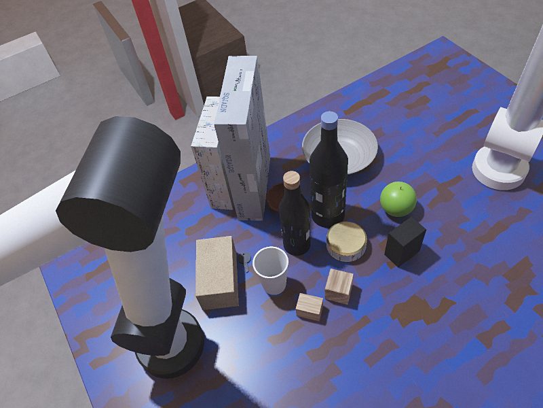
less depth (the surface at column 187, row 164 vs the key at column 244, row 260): The key at column 244, row 260
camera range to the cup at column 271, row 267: 100.1 cm
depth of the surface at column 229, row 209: 113.0 cm
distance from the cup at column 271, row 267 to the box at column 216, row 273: 11.5 cm
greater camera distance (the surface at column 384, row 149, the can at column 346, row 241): The surface at column 384, row 149
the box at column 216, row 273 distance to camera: 96.0 cm
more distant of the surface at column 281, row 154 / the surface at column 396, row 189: The surface at column 281, row 154
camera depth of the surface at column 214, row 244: 100.1 cm
